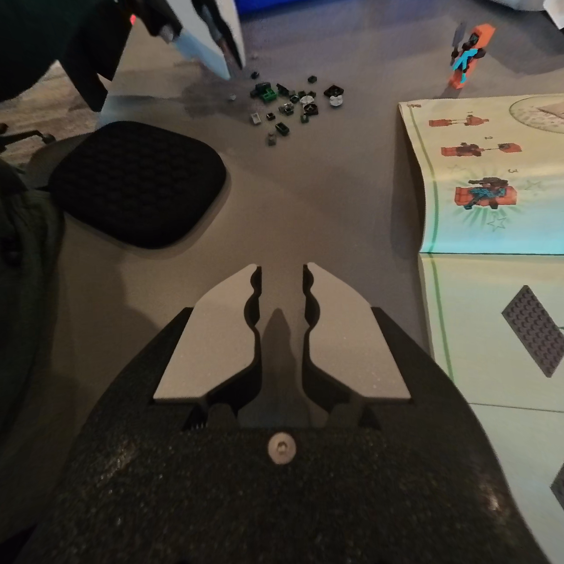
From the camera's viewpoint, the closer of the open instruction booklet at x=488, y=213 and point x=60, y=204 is the open instruction booklet at x=488, y=213.
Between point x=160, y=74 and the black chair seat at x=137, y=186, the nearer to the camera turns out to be the black chair seat at x=137, y=186.
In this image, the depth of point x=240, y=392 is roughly 0.070m.
